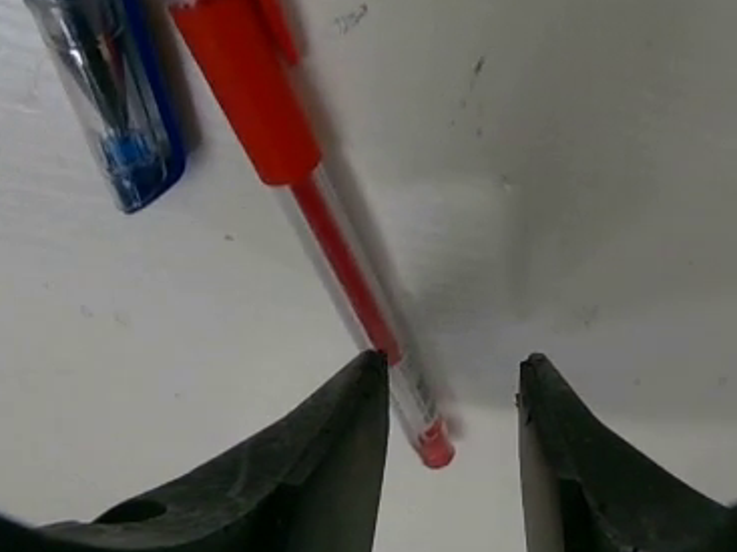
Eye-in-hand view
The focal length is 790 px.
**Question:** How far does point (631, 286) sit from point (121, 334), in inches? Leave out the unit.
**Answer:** 3.9

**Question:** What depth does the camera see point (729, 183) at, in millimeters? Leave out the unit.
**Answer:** 125

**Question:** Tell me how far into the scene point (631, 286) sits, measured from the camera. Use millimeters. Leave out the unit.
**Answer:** 143

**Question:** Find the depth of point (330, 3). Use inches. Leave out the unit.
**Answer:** 4.3

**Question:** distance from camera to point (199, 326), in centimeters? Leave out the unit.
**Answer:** 15.7

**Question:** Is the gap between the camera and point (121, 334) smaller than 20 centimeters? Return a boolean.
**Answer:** true

